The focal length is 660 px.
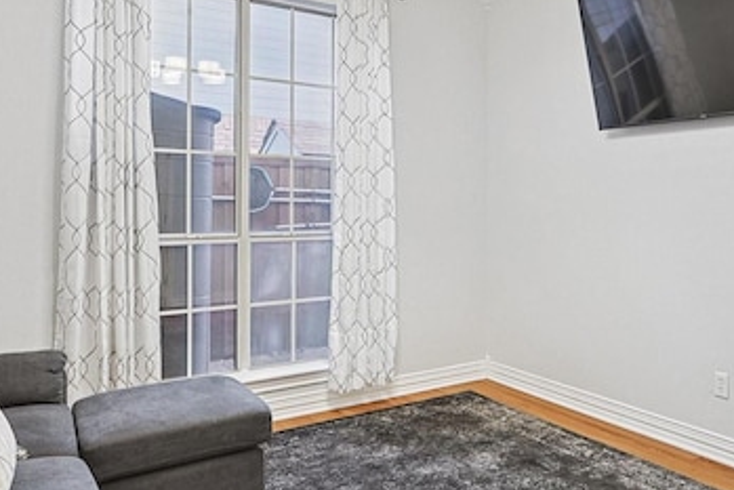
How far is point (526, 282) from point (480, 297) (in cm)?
45

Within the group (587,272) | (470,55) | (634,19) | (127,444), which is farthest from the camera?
(470,55)

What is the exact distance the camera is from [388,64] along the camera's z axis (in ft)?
13.3

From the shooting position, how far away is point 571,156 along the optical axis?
151 inches

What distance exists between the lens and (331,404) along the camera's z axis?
410cm

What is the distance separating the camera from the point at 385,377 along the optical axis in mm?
4164

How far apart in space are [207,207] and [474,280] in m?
1.83

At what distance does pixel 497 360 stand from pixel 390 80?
2.02 meters

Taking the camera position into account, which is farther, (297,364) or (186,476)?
(297,364)

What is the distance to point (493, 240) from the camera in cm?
454

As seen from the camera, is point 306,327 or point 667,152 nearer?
point 667,152

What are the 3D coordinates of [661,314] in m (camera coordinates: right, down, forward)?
(1.53, 0.36, 3.28)

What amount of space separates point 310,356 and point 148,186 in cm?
143

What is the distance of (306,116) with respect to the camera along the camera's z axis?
4060mm

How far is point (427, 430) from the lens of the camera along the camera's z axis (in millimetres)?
3600

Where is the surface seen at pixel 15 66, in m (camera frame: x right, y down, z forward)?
(-1.57, -0.83, 3.29)

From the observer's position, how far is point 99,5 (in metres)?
3.34

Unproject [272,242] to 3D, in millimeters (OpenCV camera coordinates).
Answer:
(-531, -19, 4027)

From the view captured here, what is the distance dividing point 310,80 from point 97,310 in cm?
172

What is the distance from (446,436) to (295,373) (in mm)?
988

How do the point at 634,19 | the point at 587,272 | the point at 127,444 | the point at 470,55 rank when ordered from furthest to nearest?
the point at 470,55
the point at 587,272
the point at 634,19
the point at 127,444

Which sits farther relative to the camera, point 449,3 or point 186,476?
point 449,3

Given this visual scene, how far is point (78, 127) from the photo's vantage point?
3.31m
